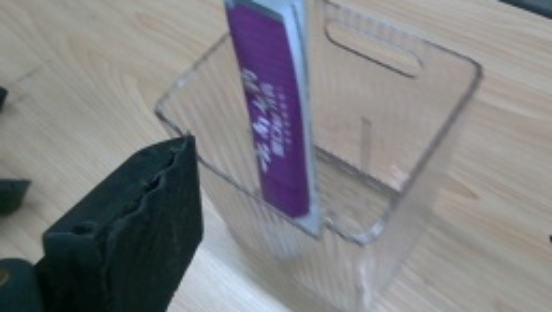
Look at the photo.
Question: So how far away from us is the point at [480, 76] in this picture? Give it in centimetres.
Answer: 17.4

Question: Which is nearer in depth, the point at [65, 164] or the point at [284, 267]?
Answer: point at [284, 267]

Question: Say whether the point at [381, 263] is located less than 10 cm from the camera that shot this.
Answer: No.

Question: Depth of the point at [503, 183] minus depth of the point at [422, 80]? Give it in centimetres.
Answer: 6.7

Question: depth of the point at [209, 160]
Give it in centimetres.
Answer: 23.4

